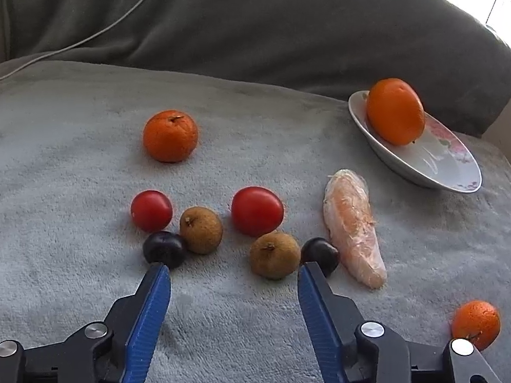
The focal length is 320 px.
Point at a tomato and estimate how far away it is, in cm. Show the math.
Pixel: (256, 207)
Edge pixels: (231, 212), (283, 212)
Apparent size = 283 - 231 = 52 px
Actual size ~ 3.3 cm
Distance = focal length * actual size / apparent size = 320 * 3.3 / 52 = 20.3 cm
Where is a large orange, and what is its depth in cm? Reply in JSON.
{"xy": [395, 115], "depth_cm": 29.7}
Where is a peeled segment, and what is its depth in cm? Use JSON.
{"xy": [347, 209], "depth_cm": 20.0}
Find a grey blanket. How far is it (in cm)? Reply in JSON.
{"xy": [2, 233], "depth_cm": 15.2}
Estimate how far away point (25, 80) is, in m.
0.265
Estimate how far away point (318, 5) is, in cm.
32.5
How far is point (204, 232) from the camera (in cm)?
17.5
